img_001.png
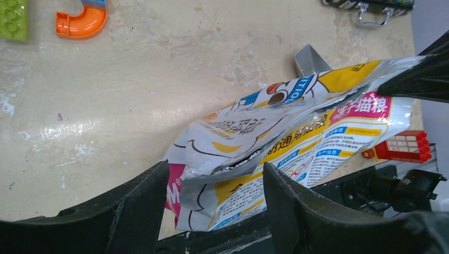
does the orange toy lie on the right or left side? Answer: Left
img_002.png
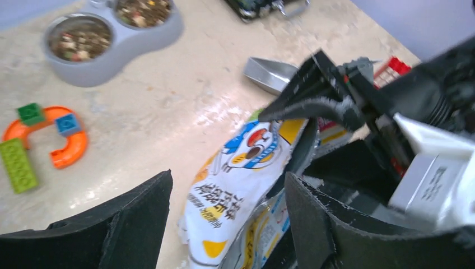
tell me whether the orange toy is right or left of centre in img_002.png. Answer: Left
